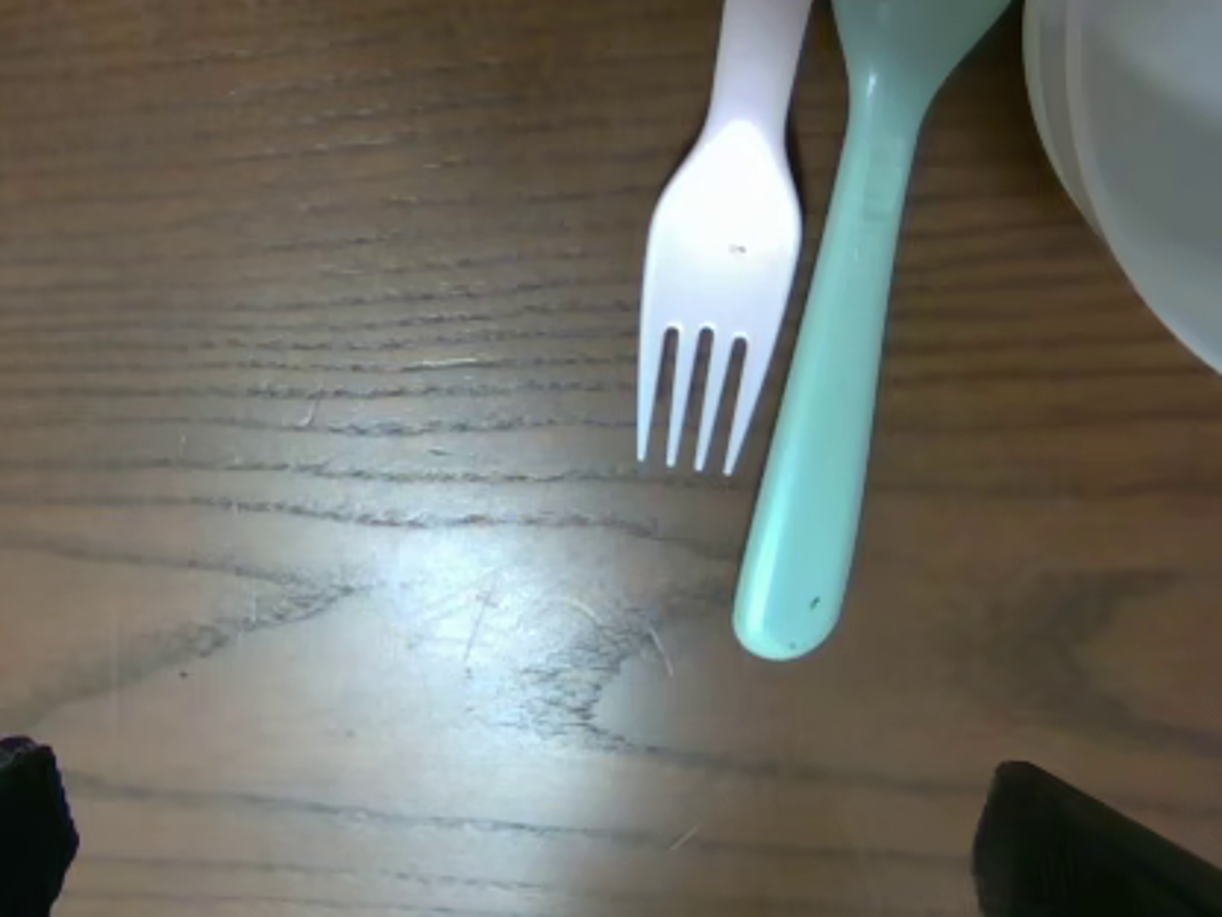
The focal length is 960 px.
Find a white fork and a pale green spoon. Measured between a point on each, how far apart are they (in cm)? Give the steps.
White fork: at (729, 218), depth ≈ 15.9 cm
Pale green spoon: at (917, 4), depth ≈ 14.5 cm
Difference in the image plane ≈ 3.9 cm
Depth difference = 15.9 - 14.5 = 1.4 cm
Straight-line distance = √(difference in the image plane² + depth difference²) = √(3.9² + 1.4²) = 4.1 cm
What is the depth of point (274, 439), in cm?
19.0
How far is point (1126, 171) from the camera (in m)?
0.155
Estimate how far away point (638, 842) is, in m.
0.220
